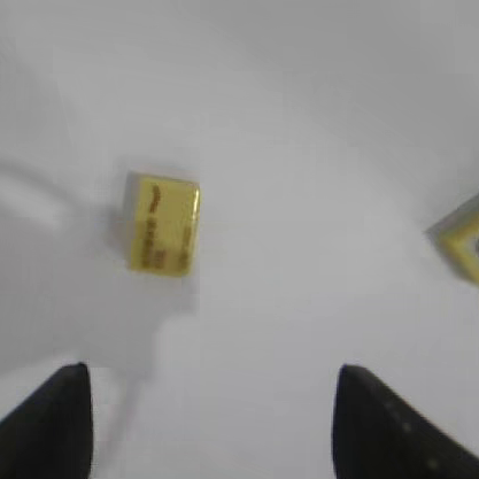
Q: For this image, determine the depth of the yellow eraser at 168,203. A rough figure will do.
A: 7 inches.
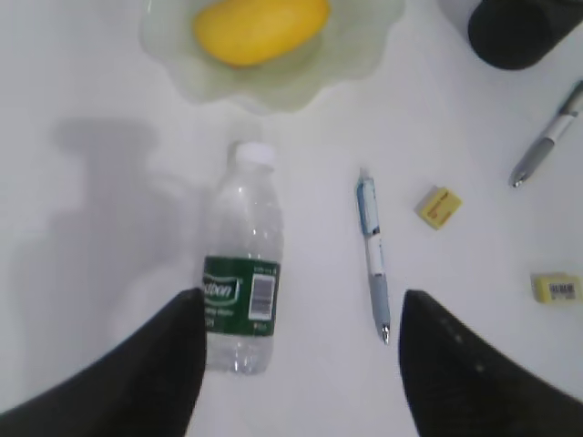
Q: For this image, determine the depth of the bottle at 246,222. A rough figure will do.
A: 13 inches.
